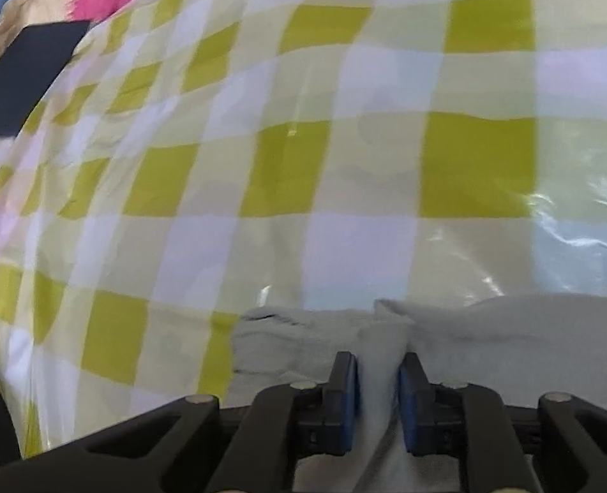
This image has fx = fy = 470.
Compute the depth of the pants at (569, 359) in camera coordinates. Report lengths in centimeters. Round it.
13 centimeters, roughly.
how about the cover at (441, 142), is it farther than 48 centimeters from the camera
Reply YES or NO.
NO
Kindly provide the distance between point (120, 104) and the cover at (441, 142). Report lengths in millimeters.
Roughly 328 millimeters.
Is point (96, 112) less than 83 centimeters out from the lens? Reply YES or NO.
YES
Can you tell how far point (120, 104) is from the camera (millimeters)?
419 millimeters or so.
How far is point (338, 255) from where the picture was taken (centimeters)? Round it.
22 centimeters, roughly.
